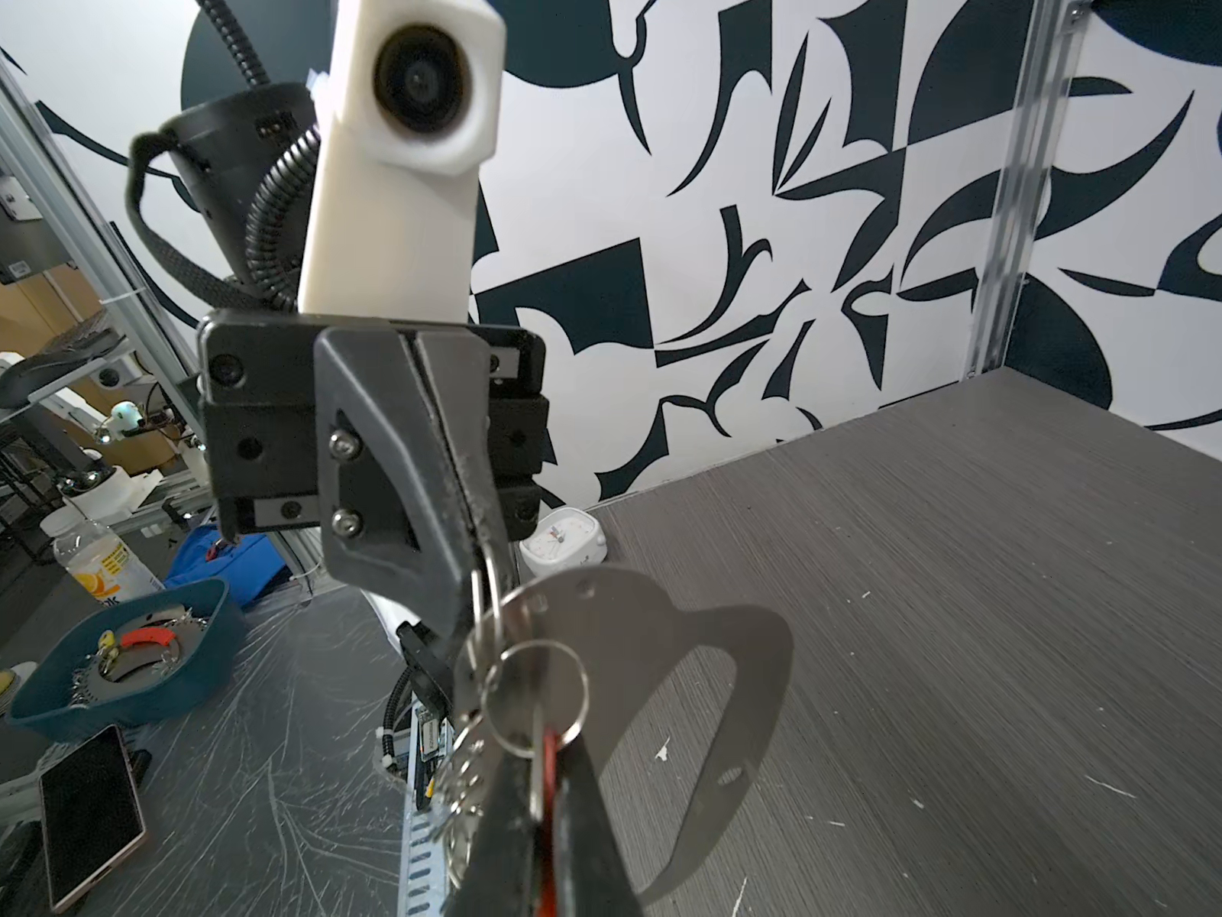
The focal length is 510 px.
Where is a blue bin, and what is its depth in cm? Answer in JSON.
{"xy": [43, 711], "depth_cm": 60.7}
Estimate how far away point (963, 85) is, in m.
0.584
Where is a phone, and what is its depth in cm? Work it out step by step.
Location: (94, 829)
Endpoints: (41, 825), (141, 812)
Span in the image = √((141 - 41)² + (825 - 812)²) = 101 px
True span ≈ 10.2 cm
Depth = focal length × true span / span in the image = 510 × 10.2 / 101 = 51.5 cm
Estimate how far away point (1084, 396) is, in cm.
64.3
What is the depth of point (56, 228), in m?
0.497
